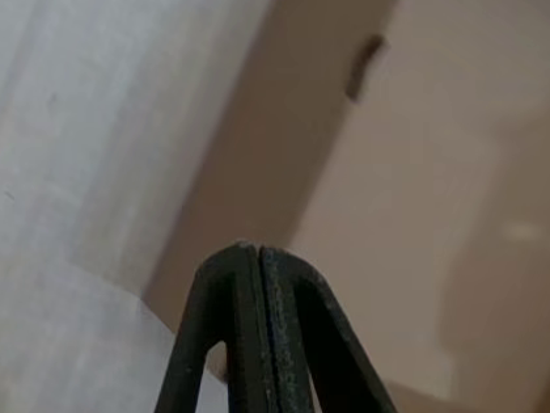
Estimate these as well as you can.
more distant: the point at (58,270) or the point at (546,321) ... point at (546,321)
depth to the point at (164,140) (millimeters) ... 491
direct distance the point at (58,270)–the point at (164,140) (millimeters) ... 95
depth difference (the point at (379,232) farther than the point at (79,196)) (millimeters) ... 83
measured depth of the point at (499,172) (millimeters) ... 591
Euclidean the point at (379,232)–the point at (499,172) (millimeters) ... 96
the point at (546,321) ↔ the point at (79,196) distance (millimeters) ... 360
